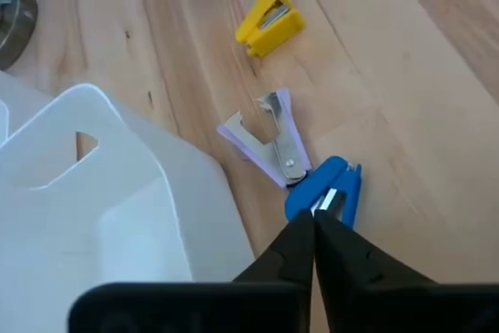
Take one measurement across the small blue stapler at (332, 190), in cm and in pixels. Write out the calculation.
True size ≈ 3.1 cm
Edge pixels: (296, 186), (358, 194)
Apparent size = √((358 - 296)² + (194 - 186)²) = 63 px
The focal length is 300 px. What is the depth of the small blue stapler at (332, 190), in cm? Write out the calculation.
Distance = focal length · true size / apparent size = 300 · 3.1 / 63 = 14.8 cm
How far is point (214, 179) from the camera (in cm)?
16.5
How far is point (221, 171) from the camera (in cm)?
17.9
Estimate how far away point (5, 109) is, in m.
0.207
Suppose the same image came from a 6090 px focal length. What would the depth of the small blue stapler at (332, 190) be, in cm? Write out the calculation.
Distance = focal length · true size / apparent size = 6090 · 3.1 / 63 = 299.7 cm
